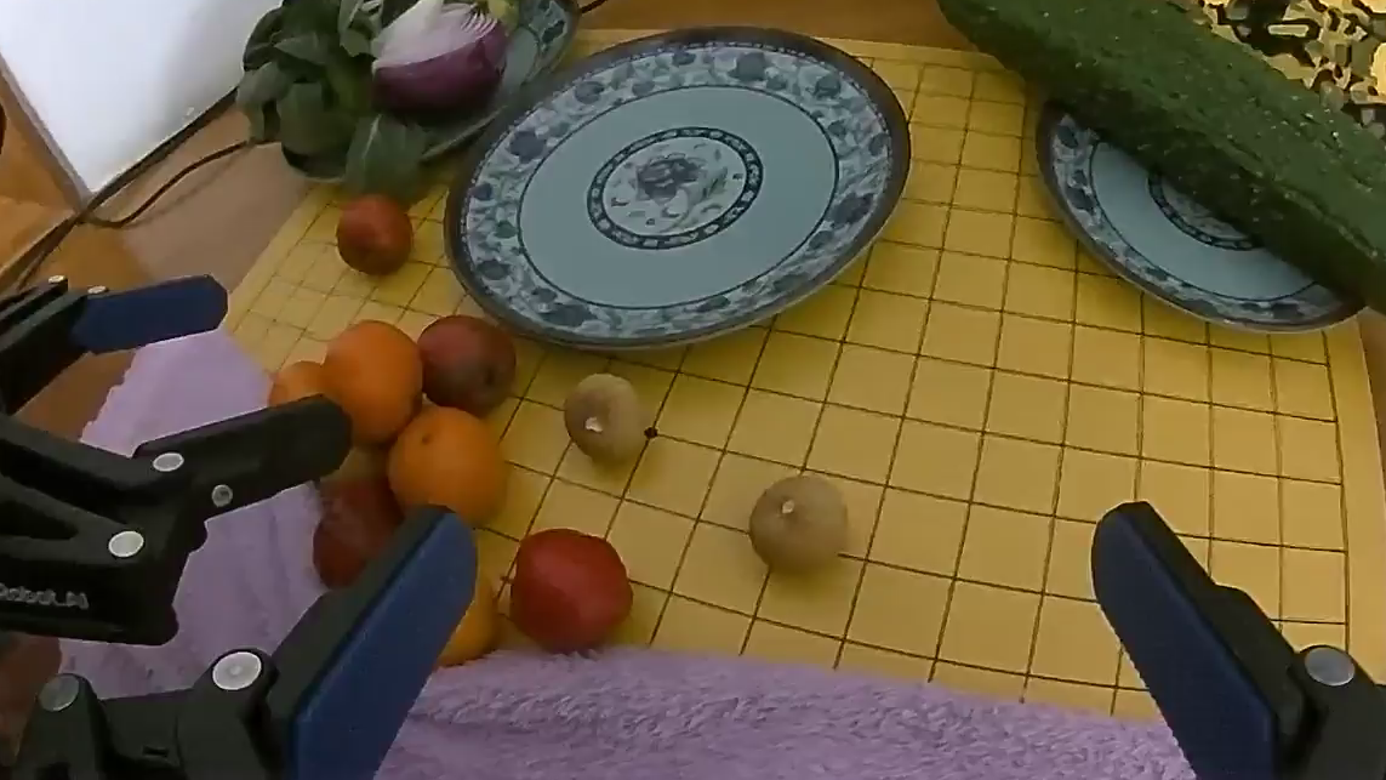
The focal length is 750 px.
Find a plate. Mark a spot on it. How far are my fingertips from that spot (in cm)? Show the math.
Where the fingertips would meet: pixel (794, 498), depth ≈ 12.9 cm
Plate: pixel (688, 183), depth ≈ 27.8 cm
Forward = object depth - fingertip depth = 27.8 - 12.9 = 14.9 cm
Right of the fingertips ≈ -3.9 cm
Down from the fingertips ≈ -7.8 cm
Straight-line distance = sqrt(forward^2 + right^2 + down^2) = sqrt(14.9^2 + (-3.9)^2 + (-7.8)^2) = 17.3 cm
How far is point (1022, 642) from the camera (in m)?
0.166
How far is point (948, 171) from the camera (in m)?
0.277
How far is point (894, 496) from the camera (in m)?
0.196
